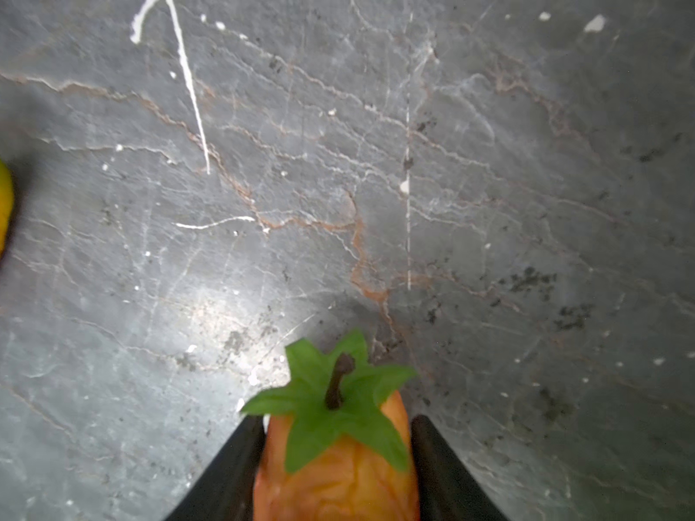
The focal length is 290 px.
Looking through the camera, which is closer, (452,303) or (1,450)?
(452,303)

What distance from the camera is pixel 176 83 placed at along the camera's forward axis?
10.8cm

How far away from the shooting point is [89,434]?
0.422 feet

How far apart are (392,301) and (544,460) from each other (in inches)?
3.09

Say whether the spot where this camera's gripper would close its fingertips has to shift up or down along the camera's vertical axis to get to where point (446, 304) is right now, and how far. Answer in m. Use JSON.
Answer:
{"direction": "up", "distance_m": 0.036}

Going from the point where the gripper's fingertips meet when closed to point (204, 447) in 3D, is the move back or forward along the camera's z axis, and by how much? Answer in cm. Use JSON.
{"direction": "forward", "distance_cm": 2.7}

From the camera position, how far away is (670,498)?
104mm

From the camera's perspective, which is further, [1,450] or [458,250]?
[1,450]

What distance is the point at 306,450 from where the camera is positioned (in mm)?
69

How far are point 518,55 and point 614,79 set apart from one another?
0.03 m

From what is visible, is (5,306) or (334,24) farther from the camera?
(5,306)

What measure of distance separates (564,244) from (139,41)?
0.548ft

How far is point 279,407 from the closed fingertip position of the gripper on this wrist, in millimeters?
28

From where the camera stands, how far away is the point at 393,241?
4.15 inches

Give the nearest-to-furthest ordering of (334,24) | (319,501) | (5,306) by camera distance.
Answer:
(319,501) → (334,24) → (5,306)

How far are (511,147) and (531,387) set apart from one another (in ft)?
0.26

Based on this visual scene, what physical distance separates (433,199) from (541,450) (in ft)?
0.31

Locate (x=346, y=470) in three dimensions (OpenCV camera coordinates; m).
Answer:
(0.000, 0.046, 0.068)

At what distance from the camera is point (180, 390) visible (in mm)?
121

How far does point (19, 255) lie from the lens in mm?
123

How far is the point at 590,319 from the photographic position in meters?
0.10

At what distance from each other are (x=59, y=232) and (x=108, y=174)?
3.2cm

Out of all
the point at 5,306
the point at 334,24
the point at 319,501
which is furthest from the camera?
the point at 5,306

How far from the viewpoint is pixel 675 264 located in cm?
9.7

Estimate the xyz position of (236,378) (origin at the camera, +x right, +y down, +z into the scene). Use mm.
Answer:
(-45, 44, 118)

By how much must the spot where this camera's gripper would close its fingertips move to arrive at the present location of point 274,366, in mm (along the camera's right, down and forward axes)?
(-29, -12, 20)

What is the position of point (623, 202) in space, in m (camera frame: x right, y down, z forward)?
(0.091, -0.018, 0.096)
